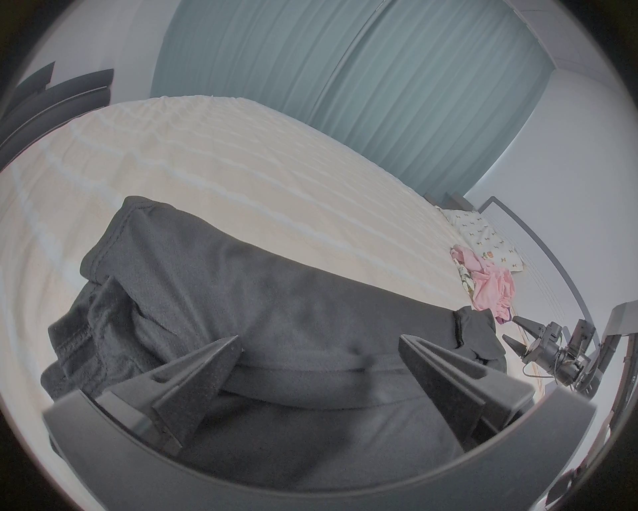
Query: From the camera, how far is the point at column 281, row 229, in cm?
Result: 18.3 cm, roughly.
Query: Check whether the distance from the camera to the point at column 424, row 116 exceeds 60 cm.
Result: Yes.
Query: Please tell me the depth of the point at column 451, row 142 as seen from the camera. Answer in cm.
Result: About 108.5 cm from the camera.
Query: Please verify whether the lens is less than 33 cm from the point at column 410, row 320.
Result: Yes.
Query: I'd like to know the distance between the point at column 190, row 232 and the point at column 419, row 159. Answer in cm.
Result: Straight line: 171.3 cm.
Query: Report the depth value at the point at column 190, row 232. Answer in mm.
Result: Depth: 106 mm.
